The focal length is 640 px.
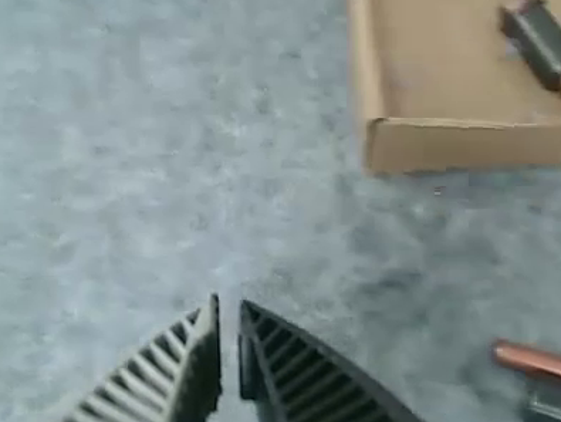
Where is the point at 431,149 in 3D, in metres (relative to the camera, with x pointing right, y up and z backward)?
(0.052, 0.021, -0.222)

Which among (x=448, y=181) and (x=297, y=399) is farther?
(x=448, y=181)

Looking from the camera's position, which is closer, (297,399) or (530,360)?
(297,399)

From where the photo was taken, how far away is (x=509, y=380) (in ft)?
0.685

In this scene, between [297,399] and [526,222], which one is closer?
[297,399]

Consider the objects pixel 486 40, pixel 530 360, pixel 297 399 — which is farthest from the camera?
pixel 486 40

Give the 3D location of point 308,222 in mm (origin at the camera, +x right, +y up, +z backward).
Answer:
(10, -4, -231)

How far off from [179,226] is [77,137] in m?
0.056

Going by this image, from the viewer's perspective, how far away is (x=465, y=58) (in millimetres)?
262

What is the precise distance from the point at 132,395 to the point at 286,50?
7.27 inches

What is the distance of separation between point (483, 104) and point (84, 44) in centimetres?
16.2

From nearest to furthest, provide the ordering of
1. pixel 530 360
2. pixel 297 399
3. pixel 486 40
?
pixel 297 399
pixel 530 360
pixel 486 40

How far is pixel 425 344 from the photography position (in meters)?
0.215

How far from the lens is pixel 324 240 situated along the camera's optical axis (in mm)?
229

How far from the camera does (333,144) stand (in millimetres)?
239

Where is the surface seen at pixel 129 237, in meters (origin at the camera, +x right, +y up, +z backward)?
(-0.055, -0.010, -0.235)

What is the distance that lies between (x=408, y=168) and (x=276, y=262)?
0.059 metres

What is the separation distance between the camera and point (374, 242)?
8.96 inches

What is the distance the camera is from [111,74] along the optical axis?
0.254m

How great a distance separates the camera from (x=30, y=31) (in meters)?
0.265

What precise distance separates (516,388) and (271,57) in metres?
0.150

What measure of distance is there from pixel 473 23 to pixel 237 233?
0.442ft

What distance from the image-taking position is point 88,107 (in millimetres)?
252
